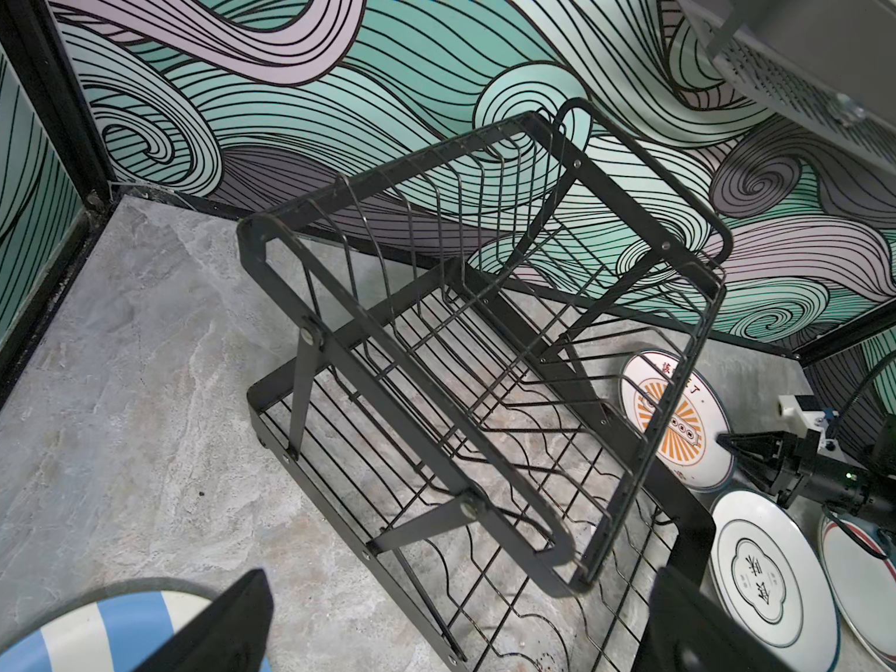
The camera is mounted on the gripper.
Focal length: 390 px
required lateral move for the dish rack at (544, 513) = right
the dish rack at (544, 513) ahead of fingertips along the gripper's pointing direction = 33 mm
